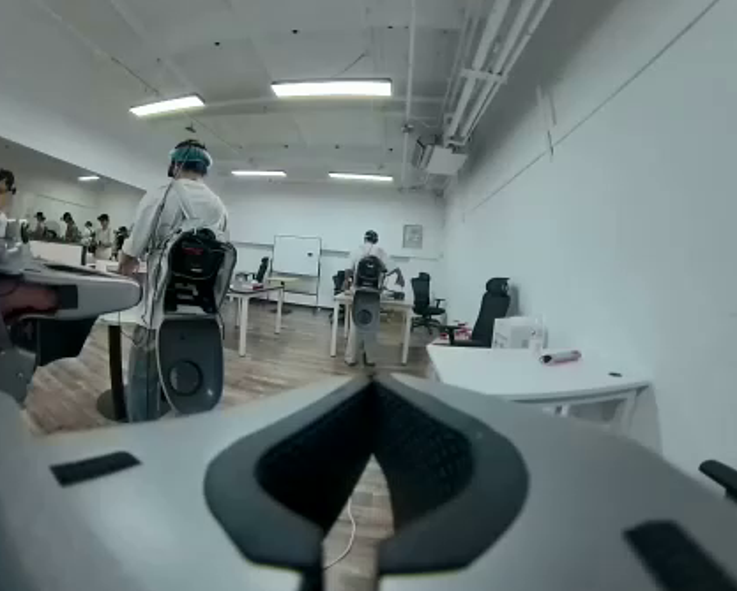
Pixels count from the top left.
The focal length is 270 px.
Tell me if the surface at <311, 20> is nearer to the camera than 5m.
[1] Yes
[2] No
[1] Yes
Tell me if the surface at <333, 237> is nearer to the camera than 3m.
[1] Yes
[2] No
[2] No
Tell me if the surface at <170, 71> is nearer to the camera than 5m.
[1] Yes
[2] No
[1] Yes
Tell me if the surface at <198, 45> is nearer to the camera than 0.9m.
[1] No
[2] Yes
[1] No
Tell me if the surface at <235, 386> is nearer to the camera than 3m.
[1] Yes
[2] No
[1] Yes
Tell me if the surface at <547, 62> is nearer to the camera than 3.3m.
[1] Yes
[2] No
[1] Yes
